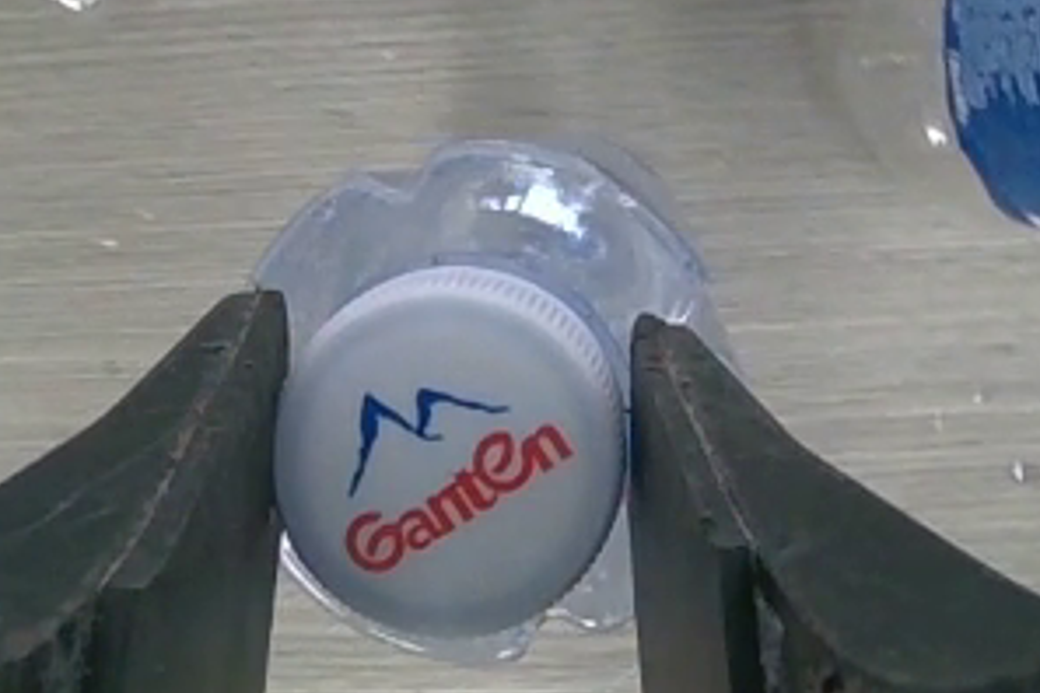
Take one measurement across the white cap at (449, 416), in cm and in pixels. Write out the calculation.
Physical size ≈ 3.3 cm
Edge pixels: (449, 267), (449, 635)
Size in the image = 635 - 267 = 368 px
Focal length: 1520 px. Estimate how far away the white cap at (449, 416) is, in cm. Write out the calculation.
Distance from the camera = focal length * physical size / size in the image = 1520 * 3.3 / 368 = 13.6 cm
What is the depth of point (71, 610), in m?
0.075
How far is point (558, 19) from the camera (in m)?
0.360
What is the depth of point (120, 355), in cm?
36.6
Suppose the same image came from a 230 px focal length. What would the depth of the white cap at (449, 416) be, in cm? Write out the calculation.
Distance from the camera = focal length * physical size / size in the image = 230 * 3.3 / 368 = 2.1 cm
